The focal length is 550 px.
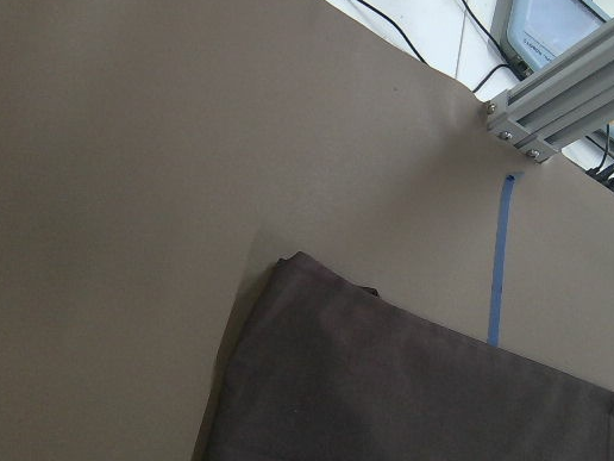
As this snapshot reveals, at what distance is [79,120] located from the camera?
0.994 ft

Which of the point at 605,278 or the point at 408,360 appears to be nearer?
the point at 408,360

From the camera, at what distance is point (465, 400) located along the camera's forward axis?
36.0 cm

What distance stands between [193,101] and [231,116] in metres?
0.024

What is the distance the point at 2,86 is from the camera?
290 millimetres

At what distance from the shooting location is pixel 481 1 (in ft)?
2.363

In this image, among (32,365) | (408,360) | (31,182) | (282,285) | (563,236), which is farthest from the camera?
(563,236)

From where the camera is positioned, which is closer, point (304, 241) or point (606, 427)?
point (304, 241)

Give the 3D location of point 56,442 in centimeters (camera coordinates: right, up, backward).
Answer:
(-11.0, -9.4, -24.9)

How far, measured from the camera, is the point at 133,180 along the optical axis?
306 mm

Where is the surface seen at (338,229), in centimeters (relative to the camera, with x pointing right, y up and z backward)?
(2.1, 0.1, -35.8)

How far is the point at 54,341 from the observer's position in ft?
0.860

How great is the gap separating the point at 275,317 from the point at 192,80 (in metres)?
0.153

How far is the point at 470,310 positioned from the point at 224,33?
0.831ft

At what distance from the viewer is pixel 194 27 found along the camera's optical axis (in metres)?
0.358

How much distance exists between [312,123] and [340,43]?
81mm

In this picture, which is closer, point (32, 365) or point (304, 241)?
point (32, 365)

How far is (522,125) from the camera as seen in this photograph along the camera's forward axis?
1.457 feet

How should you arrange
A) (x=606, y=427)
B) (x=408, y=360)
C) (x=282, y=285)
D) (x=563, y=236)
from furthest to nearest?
(x=563, y=236) > (x=606, y=427) > (x=408, y=360) > (x=282, y=285)

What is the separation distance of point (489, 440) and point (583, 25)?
2.177ft

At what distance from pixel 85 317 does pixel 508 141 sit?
1.150ft

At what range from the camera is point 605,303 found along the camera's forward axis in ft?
1.523

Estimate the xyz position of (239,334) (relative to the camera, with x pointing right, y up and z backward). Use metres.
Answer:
(-0.037, -0.057, -0.304)
